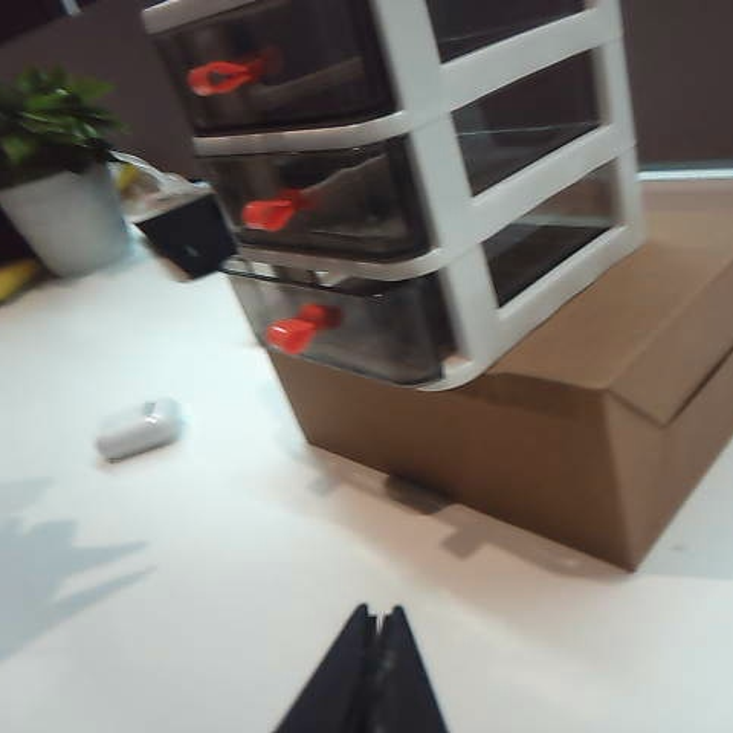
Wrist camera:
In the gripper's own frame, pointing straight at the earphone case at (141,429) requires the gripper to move down.
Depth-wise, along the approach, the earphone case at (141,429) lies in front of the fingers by 32.1 centimetres.
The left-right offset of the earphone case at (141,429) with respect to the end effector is 20.9 centimetres to the left.
